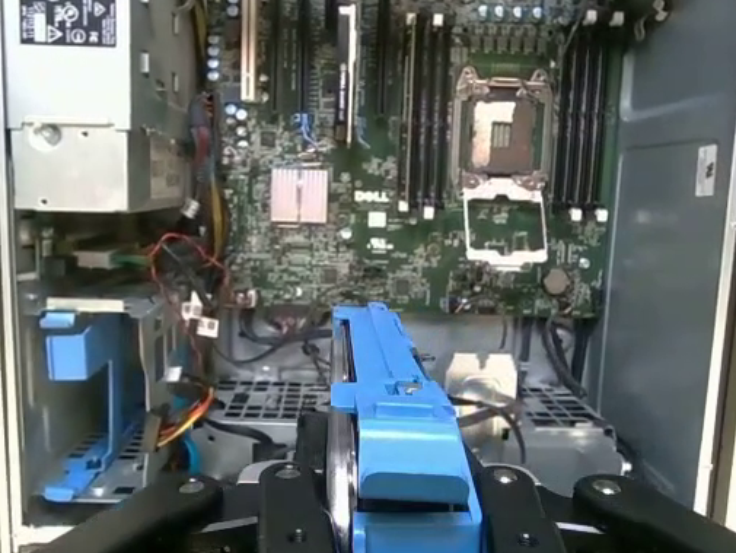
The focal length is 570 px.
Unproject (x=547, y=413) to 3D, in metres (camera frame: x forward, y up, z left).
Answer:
(0.441, -0.103, -0.134)

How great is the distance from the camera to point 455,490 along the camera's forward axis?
0.092 meters

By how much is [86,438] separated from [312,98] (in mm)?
302

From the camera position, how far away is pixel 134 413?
40.6 cm

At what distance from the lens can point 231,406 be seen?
16.71 inches

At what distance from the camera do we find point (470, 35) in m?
0.438

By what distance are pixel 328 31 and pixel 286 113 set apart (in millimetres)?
70

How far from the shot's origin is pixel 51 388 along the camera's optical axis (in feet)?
1.166

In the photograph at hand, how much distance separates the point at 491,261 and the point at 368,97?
0.158 metres

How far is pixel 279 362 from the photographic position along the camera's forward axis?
0.482 m

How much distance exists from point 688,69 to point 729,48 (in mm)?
45

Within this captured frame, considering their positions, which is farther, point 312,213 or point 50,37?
point 312,213

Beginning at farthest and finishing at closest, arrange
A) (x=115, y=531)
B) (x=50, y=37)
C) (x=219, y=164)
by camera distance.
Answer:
1. (x=219, y=164)
2. (x=50, y=37)
3. (x=115, y=531)

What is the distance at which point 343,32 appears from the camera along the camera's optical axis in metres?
0.366

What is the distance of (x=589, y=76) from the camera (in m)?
0.450

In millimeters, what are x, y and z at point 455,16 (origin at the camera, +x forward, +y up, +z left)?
(435, 199, -67)

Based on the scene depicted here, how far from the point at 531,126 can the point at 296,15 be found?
20.2cm

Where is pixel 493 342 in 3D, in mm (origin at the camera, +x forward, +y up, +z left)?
(492, -55, -106)

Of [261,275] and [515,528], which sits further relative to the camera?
[261,275]

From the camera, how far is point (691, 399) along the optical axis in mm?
359

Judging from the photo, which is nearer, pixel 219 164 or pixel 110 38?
pixel 110 38

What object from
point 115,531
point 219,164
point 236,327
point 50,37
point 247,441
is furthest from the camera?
point 236,327

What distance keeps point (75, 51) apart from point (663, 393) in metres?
0.414
